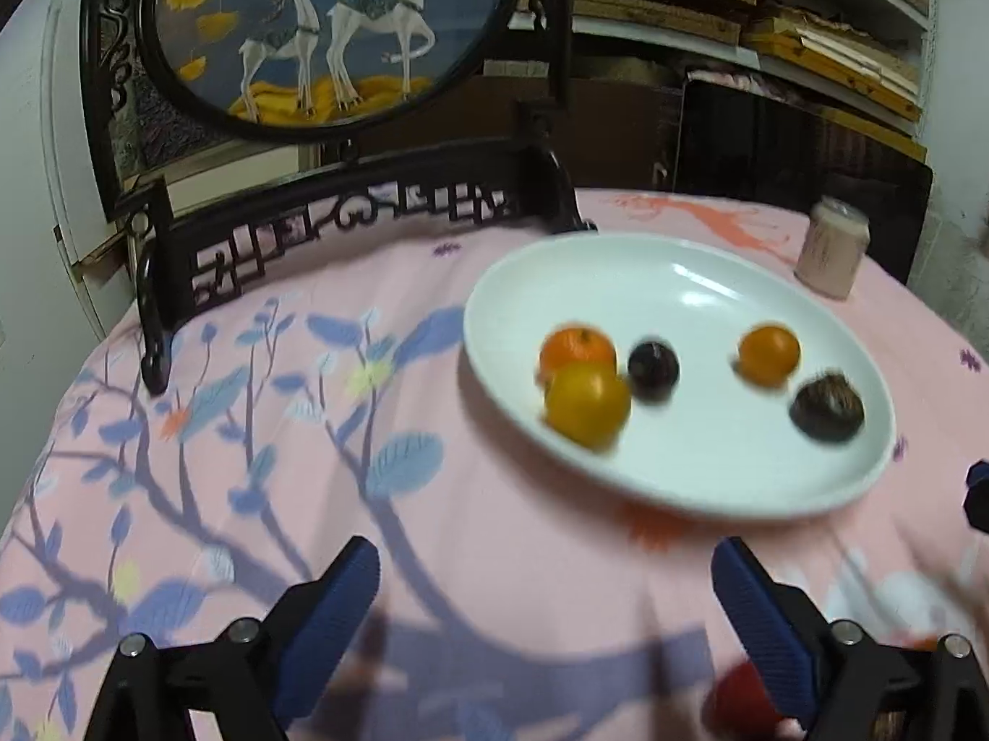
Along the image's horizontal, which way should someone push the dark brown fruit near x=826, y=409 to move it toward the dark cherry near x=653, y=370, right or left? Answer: Left
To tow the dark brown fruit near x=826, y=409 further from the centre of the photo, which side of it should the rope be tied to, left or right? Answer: Right
